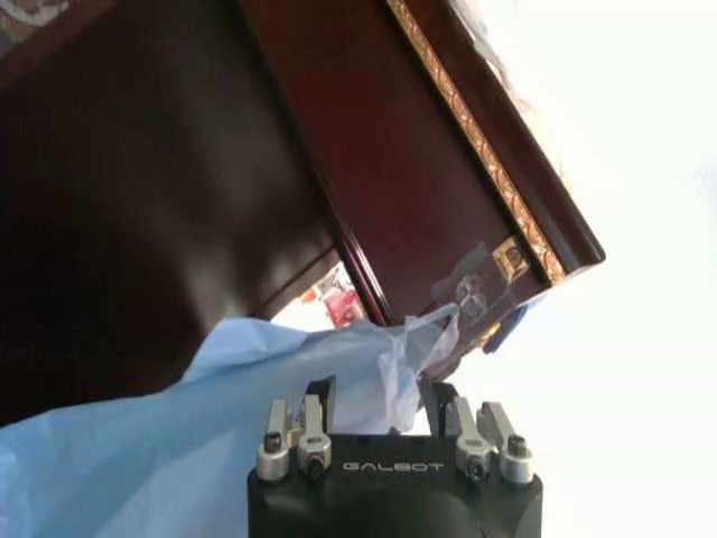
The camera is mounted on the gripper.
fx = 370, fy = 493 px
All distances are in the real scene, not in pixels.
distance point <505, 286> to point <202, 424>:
0.268 meters.
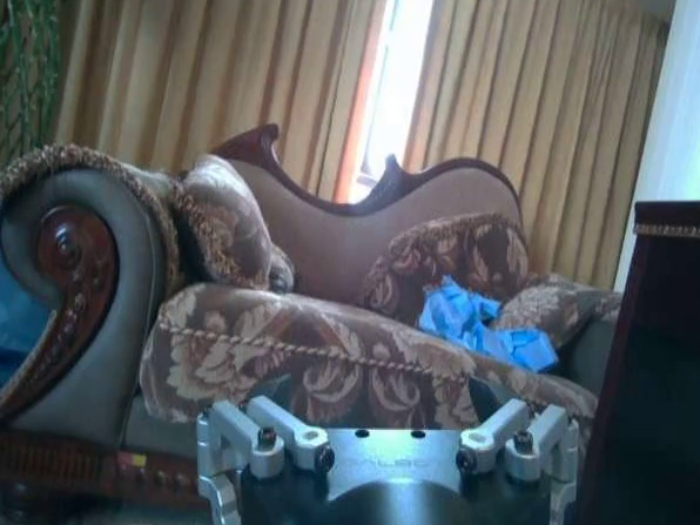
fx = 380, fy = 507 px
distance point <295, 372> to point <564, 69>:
2.805 meters.
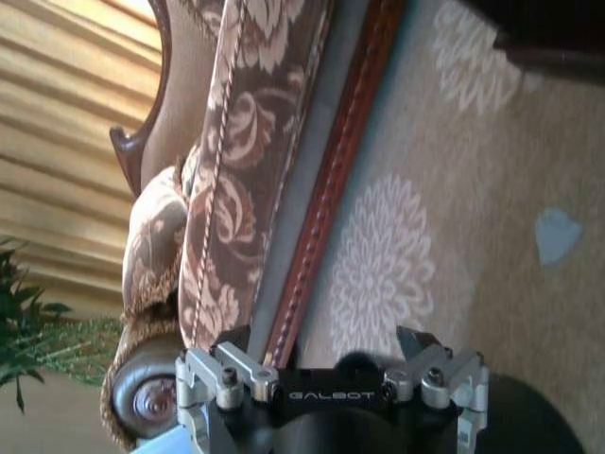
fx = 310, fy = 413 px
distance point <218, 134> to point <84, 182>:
1.968 meters.
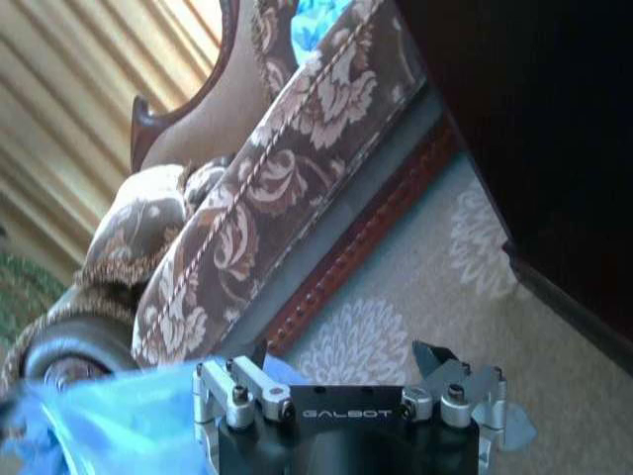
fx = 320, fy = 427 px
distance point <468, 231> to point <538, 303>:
0.242 meters.
